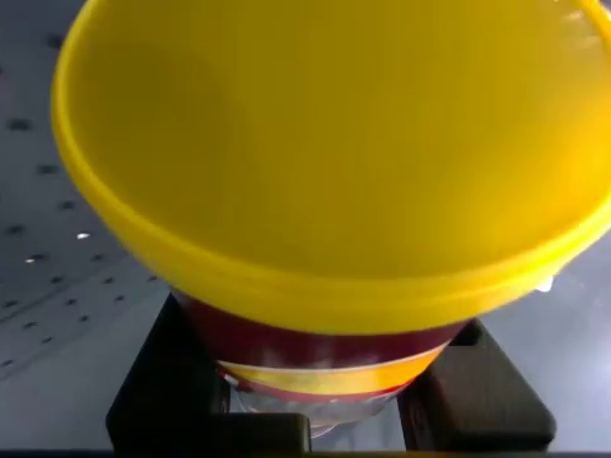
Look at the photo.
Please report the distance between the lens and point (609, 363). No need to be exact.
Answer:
28 cm
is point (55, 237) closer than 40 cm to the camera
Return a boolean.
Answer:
true
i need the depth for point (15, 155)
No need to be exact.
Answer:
18 cm
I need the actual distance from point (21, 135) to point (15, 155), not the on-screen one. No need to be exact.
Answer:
1 cm
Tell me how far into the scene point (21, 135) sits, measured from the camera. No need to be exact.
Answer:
18 cm
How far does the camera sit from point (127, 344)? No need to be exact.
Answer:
27 cm
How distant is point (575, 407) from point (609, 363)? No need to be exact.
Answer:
4 cm
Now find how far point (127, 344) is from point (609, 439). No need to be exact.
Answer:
30 cm
